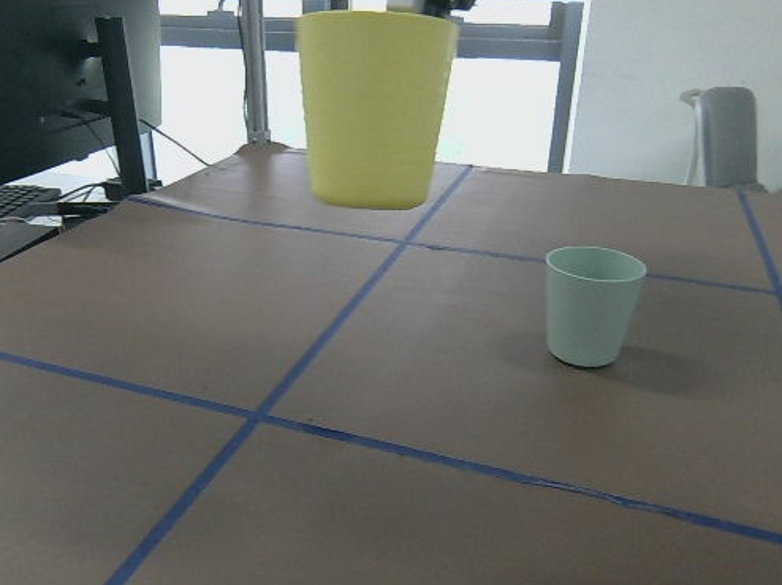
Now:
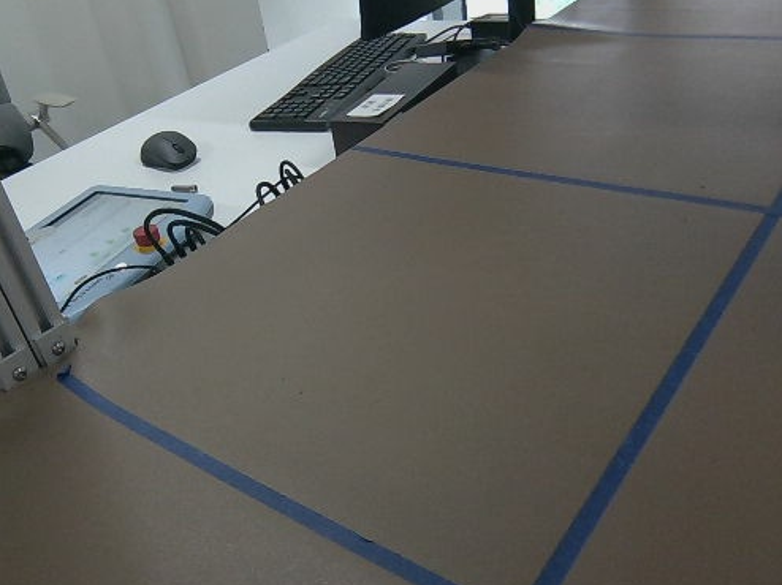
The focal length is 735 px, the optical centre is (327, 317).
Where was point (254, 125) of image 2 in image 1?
out of view
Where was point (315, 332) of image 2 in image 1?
out of view
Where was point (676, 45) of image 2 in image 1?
[248, 232]
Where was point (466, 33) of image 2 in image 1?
[98, 193]
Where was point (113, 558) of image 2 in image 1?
out of view
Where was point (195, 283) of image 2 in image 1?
out of view
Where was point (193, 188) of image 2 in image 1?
out of view
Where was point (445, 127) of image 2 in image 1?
out of view
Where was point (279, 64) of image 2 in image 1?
out of view
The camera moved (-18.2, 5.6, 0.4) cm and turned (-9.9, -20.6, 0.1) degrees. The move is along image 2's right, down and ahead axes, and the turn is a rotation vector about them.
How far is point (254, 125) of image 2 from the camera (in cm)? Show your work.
Match in image 1: out of view, so can't triangulate
Depth ≈ 115.2 cm
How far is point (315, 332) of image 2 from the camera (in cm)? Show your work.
Match in image 1: out of view, so can't triangulate
Depth ≈ 51.6 cm
